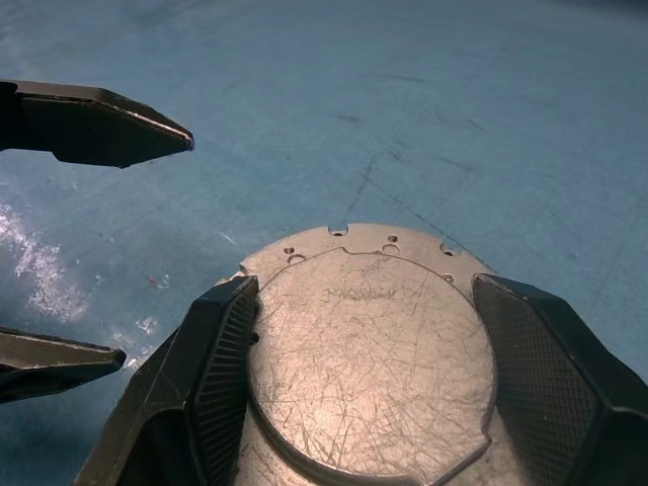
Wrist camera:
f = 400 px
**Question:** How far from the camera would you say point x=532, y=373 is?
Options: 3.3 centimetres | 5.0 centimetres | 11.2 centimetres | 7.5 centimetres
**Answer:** 7.5 centimetres

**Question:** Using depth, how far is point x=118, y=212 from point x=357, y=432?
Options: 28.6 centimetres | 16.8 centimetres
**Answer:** 16.8 centimetres

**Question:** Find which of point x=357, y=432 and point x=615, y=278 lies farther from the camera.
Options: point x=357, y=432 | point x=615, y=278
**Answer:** point x=615, y=278

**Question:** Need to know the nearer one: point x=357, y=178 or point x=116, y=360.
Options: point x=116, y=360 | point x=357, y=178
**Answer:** point x=116, y=360

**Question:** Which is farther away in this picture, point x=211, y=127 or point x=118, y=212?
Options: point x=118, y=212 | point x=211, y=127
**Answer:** point x=211, y=127

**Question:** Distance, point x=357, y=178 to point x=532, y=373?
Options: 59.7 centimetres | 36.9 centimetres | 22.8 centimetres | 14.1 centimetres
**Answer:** 14.1 centimetres

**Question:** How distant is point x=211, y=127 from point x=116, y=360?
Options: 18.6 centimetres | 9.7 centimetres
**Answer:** 18.6 centimetres

